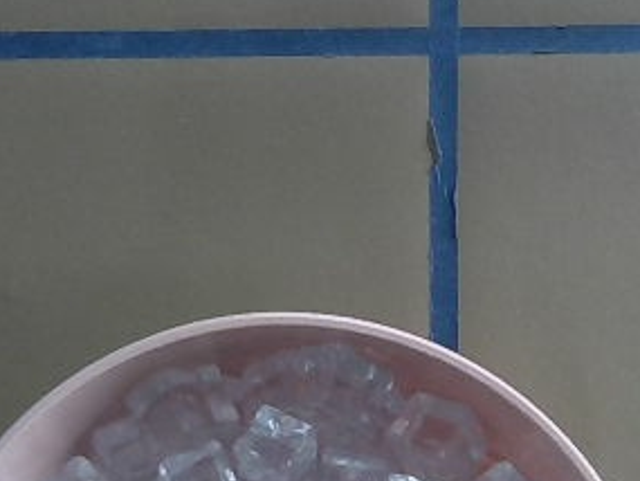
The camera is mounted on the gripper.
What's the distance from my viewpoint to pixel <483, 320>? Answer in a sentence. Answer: That's 36.9cm.
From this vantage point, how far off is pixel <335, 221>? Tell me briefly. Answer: Maybe 37.4cm.
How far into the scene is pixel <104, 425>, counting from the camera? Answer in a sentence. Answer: Its depth is about 31.8cm.
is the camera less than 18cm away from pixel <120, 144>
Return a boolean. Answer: False
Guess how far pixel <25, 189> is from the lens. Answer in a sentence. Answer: I'd say 38.2cm.
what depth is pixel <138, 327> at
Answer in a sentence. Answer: That's 37.6cm.
